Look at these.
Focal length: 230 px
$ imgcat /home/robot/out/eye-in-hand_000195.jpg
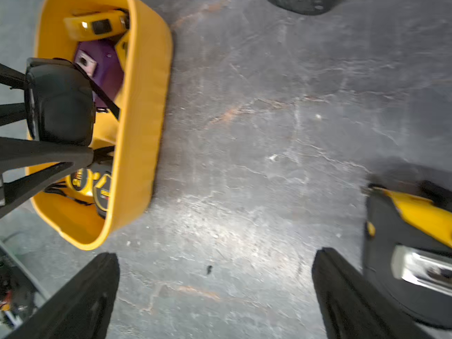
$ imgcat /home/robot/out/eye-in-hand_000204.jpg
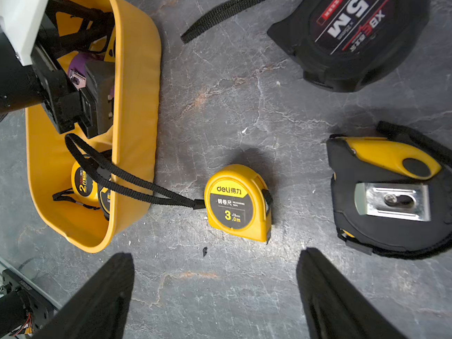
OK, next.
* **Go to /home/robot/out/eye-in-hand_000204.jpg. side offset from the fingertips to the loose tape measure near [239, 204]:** 18 mm to the right.
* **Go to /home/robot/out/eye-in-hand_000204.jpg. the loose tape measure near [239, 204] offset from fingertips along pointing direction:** 86 mm.
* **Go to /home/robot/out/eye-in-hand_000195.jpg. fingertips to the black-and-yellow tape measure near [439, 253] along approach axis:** 26 mm.
